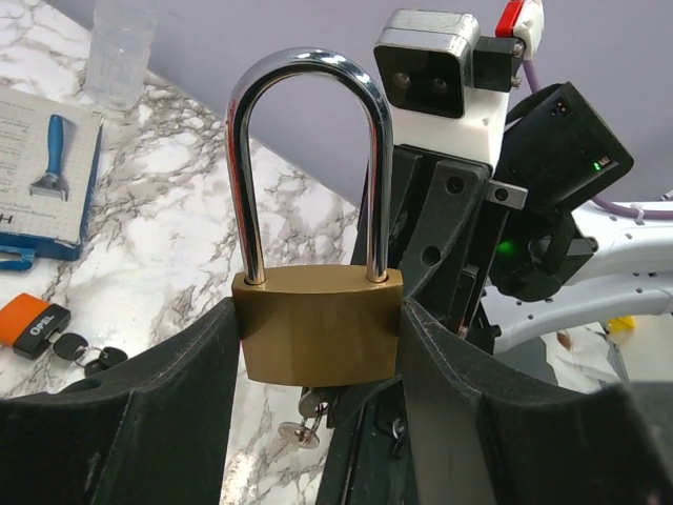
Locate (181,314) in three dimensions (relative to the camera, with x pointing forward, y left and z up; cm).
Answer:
(42.9, 16.5, -5.9)

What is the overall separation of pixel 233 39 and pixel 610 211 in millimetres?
544

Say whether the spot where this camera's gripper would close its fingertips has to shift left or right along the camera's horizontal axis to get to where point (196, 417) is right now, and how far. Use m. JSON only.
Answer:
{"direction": "left", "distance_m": 0.027}

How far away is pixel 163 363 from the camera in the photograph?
0.089 m

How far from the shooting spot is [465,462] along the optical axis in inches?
2.72

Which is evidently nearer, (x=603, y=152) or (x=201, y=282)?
(x=603, y=152)

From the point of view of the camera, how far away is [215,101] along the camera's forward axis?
2.180ft

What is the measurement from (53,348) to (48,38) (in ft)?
1.475

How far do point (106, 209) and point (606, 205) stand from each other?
0.490 m

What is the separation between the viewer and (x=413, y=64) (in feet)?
0.596

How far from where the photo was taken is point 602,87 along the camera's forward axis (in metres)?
0.533

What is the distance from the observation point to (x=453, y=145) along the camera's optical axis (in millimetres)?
200

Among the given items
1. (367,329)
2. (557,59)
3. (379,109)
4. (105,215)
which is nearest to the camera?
(379,109)

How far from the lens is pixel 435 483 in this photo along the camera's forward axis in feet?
0.295

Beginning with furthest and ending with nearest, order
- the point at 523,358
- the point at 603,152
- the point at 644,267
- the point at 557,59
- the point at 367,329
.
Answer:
the point at 523,358 > the point at 557,59 > the point at 644,267 > the point at 603,152 > the point at 367,329

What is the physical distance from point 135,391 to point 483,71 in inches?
7.06

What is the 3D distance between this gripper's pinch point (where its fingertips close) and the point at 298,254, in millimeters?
422

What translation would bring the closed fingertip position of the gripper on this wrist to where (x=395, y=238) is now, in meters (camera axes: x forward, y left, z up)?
(0.044, -0.033, 0.028)

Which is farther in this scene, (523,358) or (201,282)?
(523,358)

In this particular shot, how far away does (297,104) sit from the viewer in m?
0.644

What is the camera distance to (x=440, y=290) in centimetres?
20.2

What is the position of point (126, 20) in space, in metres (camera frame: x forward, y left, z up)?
(0.461, 0.241, 0.268)

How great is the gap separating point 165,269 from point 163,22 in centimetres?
40.8

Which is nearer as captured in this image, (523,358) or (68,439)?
(68,439)

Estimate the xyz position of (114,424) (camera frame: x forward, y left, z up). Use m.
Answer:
(0.061, 0.034, -0.025)

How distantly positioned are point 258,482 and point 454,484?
0.356 meters

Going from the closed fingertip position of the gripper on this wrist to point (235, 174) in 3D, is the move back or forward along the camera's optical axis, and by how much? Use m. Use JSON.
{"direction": "back", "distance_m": 0.034}
